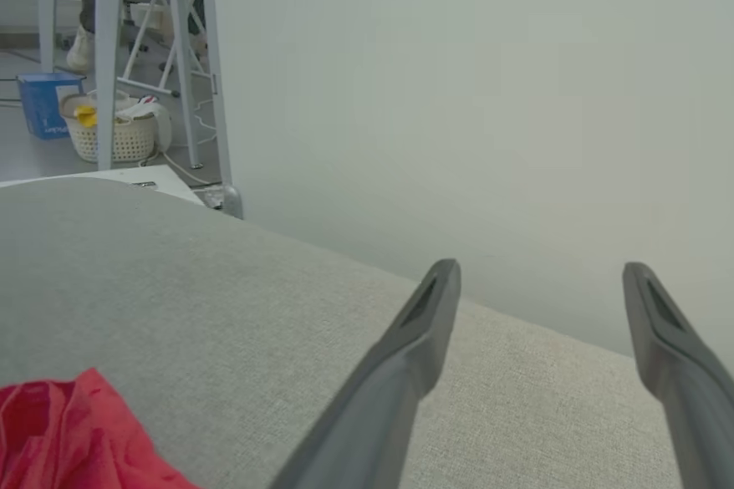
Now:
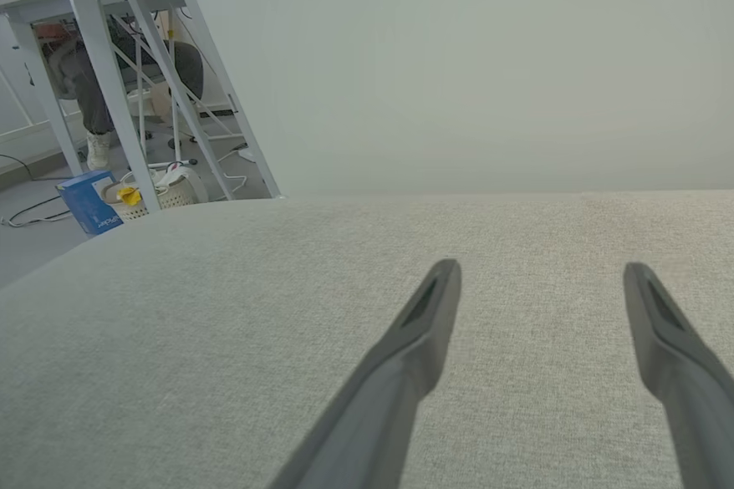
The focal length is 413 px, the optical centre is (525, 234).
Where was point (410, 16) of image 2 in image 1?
[415, 77]
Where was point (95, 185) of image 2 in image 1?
[59, 89]
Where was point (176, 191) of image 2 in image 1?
[140, 125]
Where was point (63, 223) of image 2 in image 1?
[12, 112]
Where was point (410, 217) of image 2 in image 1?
[325, 305]
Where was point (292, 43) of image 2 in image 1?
[292, 53]
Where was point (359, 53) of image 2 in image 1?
[355, 89]
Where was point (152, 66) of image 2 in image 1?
out of view
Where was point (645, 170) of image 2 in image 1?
[593, 300]
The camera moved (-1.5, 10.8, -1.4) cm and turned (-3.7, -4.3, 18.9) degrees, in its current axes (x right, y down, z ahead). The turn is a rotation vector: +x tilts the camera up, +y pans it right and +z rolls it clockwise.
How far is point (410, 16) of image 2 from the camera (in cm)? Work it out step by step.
In image 1: (415, 77)
Lens distortion: small
Without the rotation = (415, 77) rotated by (3.7, 4.3, -18.9) degrees = (396, 90)
Shift in y = 90 − 16 = 74 px
Pixels from centre = 90 − 234 = -144 px
Depth = (focal length × move down − pixels from centre × move ahead) / shift = (413 × 10.8 − (-144) × (-1.4)) / 74 = (4460.4 − 201.6) / 74 = 4258.8 / 74 = 57.6 cm
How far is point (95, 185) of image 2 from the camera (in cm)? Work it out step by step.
In image 1: (59, 89)
Lens distortion: too large to triangulate
Depth by eye ≈ 126.6 cm
